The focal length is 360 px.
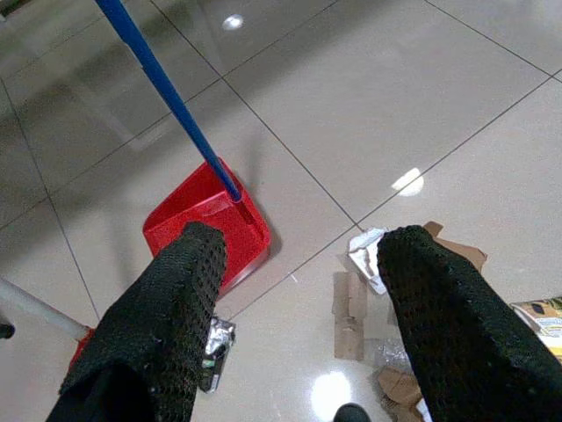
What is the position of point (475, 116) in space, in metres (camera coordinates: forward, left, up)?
(0.791, -0.438, 0.205)

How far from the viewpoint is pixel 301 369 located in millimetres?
654

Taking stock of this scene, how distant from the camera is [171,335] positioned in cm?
6.3

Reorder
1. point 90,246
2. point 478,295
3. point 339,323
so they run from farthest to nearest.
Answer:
1. point 90,246
2. point 339,323
3. point 478,295

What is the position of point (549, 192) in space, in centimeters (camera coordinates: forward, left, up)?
(69.2, -52.8, 3.1)

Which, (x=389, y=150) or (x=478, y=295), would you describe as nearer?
(x=478, y=295)

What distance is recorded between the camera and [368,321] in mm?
659

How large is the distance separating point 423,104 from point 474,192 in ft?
0.796

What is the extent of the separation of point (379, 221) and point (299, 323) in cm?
26.4

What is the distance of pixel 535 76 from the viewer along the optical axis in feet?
2.630

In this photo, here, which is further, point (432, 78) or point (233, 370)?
point (432, 78)

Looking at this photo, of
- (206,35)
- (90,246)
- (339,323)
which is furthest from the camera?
(206,35)

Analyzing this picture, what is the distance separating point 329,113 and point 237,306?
49.6 cm

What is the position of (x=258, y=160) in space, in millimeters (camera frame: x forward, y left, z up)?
(849, 53, 113)

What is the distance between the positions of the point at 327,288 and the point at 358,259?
3.32 inches

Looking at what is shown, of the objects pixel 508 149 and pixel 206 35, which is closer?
pixel 508 149

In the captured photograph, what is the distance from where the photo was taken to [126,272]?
794 millimetres

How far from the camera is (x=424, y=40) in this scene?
0.890 meters

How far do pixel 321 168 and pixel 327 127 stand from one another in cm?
10.9

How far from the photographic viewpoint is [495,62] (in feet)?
2.733

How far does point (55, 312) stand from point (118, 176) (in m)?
0.455

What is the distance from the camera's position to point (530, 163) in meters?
0.725

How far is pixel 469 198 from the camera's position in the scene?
72.0 cm
